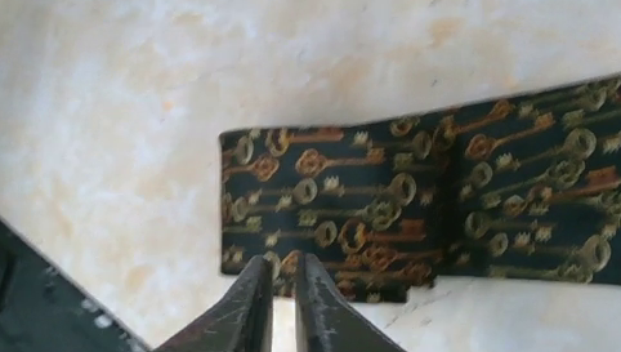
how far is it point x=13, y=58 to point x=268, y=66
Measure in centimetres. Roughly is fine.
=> 24 centimetres.
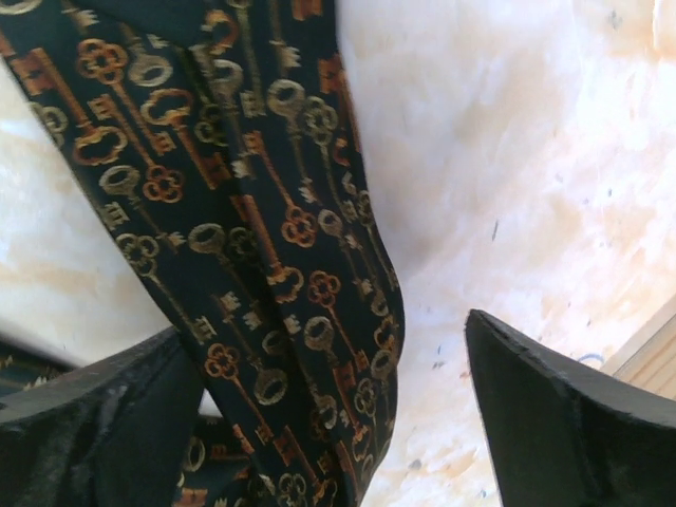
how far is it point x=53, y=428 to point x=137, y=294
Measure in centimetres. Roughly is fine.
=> 8 centimetres.
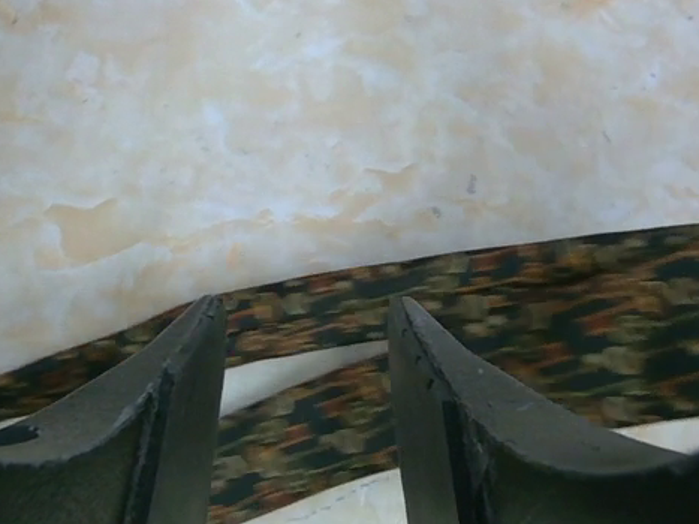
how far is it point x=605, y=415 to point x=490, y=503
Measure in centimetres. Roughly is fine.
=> 27 centimetres.
